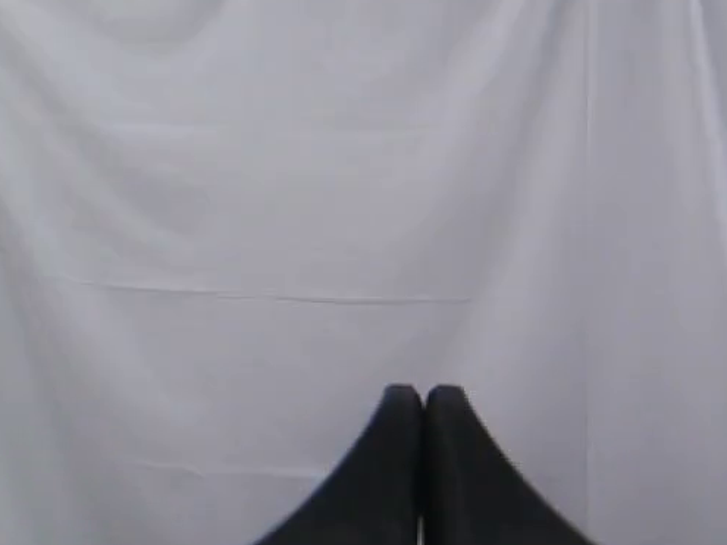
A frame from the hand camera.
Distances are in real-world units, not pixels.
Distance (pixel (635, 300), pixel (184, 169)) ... 360 mm
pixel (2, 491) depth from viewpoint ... 656 mm
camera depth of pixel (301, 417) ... 595 mm
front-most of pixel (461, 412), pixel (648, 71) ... pixel (461, 412)
